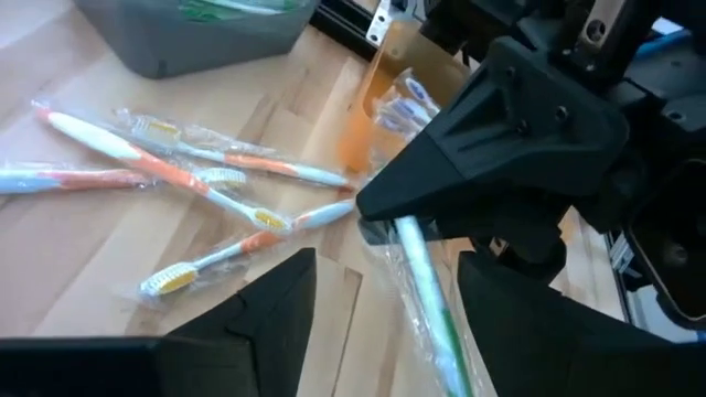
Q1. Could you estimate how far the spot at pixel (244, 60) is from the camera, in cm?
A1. 34.9 cm

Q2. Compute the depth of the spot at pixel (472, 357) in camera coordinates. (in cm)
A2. 31.0 cm

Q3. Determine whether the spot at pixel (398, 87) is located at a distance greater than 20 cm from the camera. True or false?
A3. True

